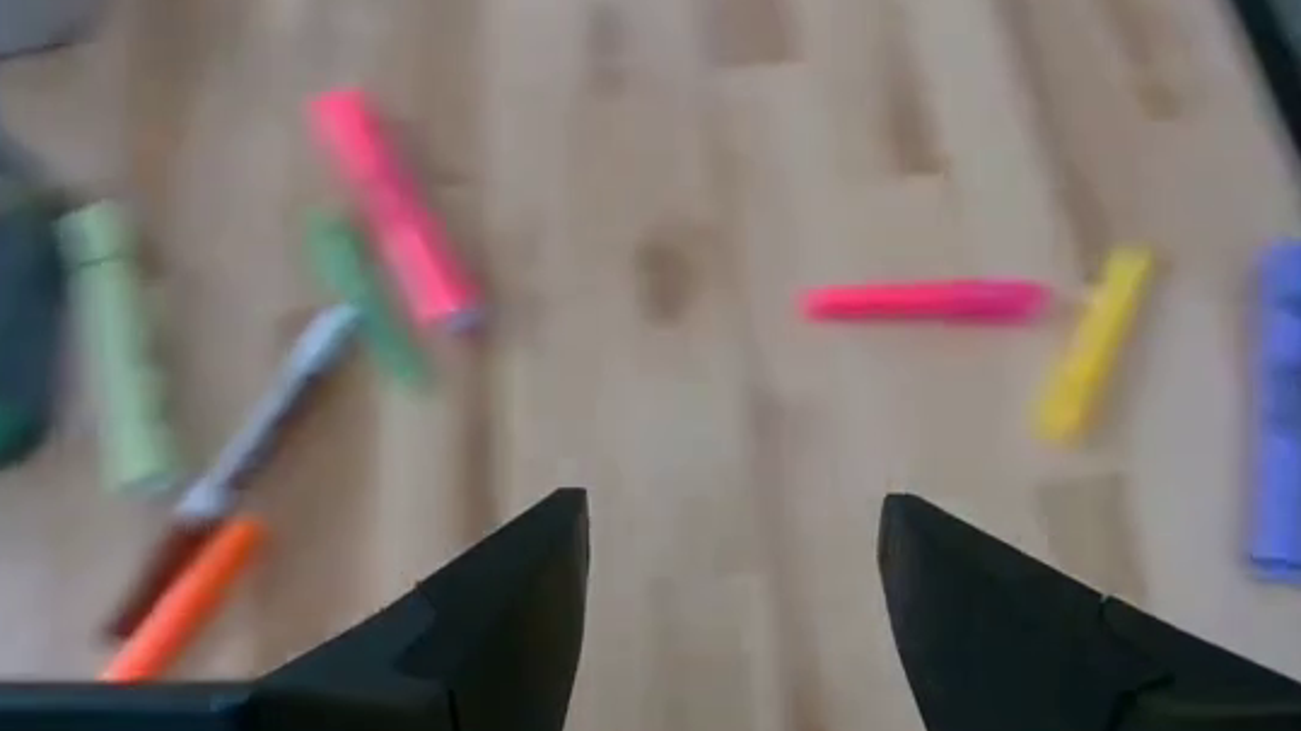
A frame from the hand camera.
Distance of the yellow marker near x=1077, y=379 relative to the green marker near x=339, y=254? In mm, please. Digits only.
282
